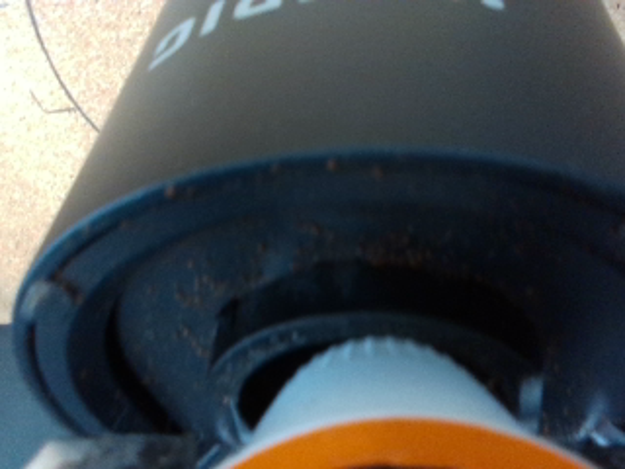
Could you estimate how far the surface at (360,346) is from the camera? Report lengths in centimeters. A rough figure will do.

Around 9 centimeters.

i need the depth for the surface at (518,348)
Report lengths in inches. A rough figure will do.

Roughly 4 inches.

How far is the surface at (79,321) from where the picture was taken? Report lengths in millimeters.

Estimated at 90 millimeters.

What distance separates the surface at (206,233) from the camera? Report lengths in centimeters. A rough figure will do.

Estimated at 8 centimeters.

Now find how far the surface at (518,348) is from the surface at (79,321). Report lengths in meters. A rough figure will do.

~0.07 meters

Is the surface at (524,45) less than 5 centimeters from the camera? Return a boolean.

false

